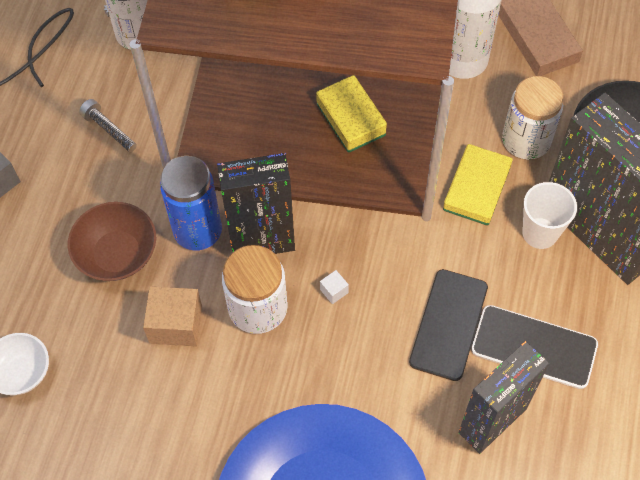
If I drew a straight line from the jar at x=533, y=117 to the box at x=258, y=202, how long would it be? [metres] A rough figure will do.
0.4 m.
If I'm looking through this camera, how far away is the box at x=258, y=202? [metres] A rough figure will do.
1.3 m.
Which one is less deep in the scene, the point at x=435, y=53 or the jar at x=533, y=117?
The point at x=435, y=53.
What's the z-distance of the phone at x=448, y=325 from the camera? [metres] A rough figure will do.
1.4 m.
